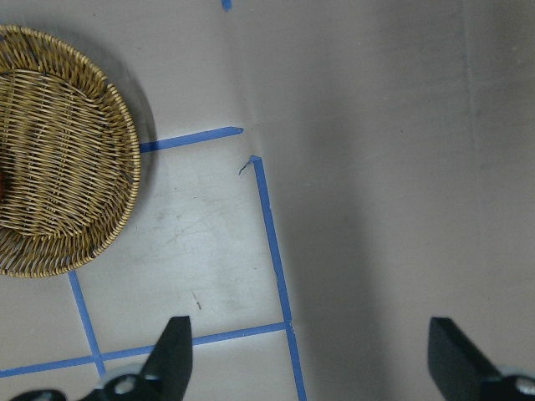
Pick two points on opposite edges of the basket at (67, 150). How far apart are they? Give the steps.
True size ~ 22.1 cm
Opposite edges: (70, 46), (70, 269)
Apparent size = 269 - 46 = 223 px
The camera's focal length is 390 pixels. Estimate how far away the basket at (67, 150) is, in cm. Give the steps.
Distance from the camera = focal length * true size / apparent size = 390 * 22.1 / 223 = 38.7 cm
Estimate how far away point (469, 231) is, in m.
0.44
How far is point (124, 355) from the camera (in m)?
0.47
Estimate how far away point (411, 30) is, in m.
0.40
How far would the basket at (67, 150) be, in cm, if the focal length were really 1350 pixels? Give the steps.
Distance from the camera = focal length * true size / apparent size = 1350 * 22.1 / 223 = 133.8 cm
